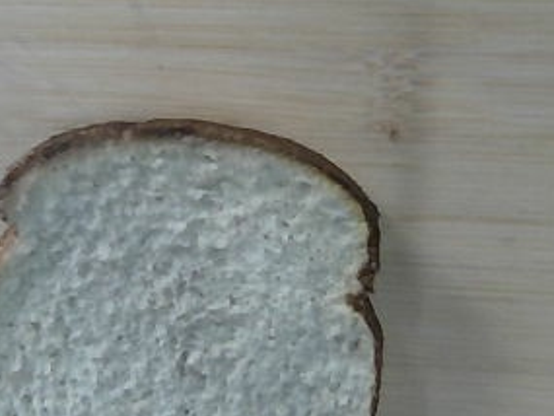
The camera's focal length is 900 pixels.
Tell me the distance from the viewpoint to the spot at (350, 374). Give it in cm. Roughly is fine. Leave out the unit. Answer: 21
Let me know the depth of the spot at (230, 140). Give it in cm. Roughly is fine. Leave out the unit. Answer: 20
In this picture, how far from the camera is the spot at (43, 343)? Give it in cm. Roughly is fine. Leave out the unit. Answer: 21
Say the depth of the spot at (55, 181). Give it in cm. Roughly is fine. Leave out the unit. Answer: 20
Give me the depth of the spot at (424, 290). Give it in cm. Roughly is fine. Leave out the unit. Answer: 22
Tell me the distance between the camera and the spot at (109, 356). Give it in cm. Roughly is fine. Leave out the unit. Answer: 21
